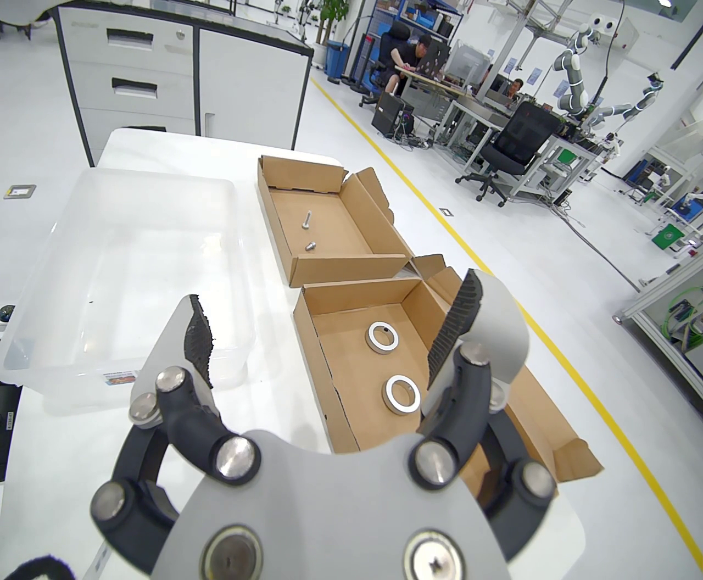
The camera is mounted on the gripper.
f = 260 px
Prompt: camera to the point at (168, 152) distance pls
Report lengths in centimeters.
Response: The camera is 59.5 cm from the point at (168, 152).

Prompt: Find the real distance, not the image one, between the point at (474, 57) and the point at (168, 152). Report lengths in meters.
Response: approx 4.963 m

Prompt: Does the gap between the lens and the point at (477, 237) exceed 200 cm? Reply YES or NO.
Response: YES

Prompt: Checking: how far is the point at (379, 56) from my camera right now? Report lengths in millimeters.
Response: Its depth is about 4121 mm.

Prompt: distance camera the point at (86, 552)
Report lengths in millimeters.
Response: Its depth is about 186 mm.

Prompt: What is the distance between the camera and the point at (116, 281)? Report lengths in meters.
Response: It's roughly 0.351 m from the lens.

